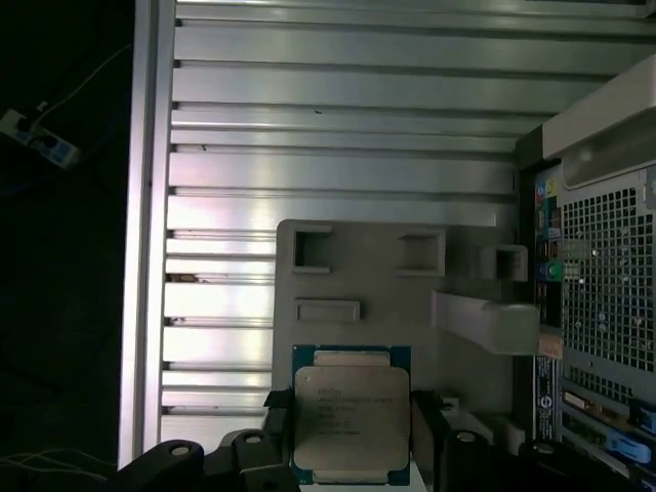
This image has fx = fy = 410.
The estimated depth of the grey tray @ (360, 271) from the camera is 0.363 m.
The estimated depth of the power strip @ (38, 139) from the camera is 1.112 m.
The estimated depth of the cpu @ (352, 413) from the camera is 0.145 m.
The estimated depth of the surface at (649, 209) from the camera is 0.234 m.
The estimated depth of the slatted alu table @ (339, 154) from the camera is 0.375 m.
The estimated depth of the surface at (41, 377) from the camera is 1.147 m.
